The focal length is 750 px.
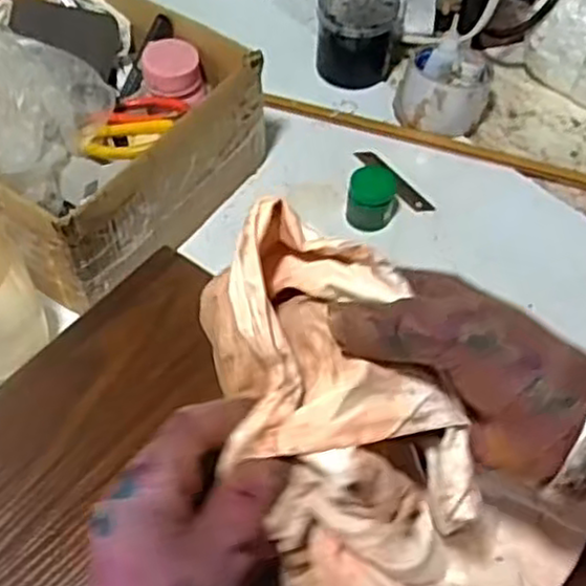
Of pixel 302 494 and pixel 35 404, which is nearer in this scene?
pixel 302 494

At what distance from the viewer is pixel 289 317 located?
1.071 ft

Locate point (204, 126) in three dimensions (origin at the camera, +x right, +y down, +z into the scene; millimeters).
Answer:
(-74, -138, 635)

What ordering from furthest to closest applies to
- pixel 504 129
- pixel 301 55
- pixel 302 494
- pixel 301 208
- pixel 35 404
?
pixel 301 55 > pixel 504 129 > pixel 301 208 > pixel 35 404 > pixel 302 494

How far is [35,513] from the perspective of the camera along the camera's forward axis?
43.1 centimetres

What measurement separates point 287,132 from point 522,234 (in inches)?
9.96

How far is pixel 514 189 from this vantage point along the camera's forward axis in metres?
0.73

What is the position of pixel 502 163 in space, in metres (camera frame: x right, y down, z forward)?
(0.206, -0.127, 0.770)

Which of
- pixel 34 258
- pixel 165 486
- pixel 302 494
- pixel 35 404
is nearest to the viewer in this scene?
pixel 165 486

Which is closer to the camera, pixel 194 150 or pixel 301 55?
pixel 194 150

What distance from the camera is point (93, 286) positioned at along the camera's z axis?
61.0cm

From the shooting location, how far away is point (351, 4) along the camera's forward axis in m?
0.81

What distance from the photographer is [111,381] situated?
0.48 meters

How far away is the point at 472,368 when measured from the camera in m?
0.30

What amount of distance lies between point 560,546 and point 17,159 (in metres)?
0.50

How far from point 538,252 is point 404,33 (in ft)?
1.02

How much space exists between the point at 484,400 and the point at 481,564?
131mm

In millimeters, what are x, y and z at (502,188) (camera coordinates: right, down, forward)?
(197, -97, 734)

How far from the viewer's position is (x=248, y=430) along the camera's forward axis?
31.8cm

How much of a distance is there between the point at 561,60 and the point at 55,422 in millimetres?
638

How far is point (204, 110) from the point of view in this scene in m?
0.63

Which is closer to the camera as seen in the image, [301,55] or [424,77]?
[424,77]

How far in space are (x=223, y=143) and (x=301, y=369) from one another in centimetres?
38.7
